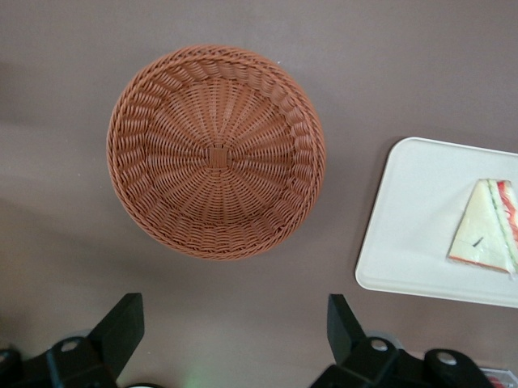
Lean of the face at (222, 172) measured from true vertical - 87 degrees
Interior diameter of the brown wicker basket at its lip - 273 mm
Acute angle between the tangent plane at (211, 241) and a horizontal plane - 53 degrees
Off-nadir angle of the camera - 18 degrees
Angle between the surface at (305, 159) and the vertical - 27 degrees
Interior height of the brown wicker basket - 47 mm
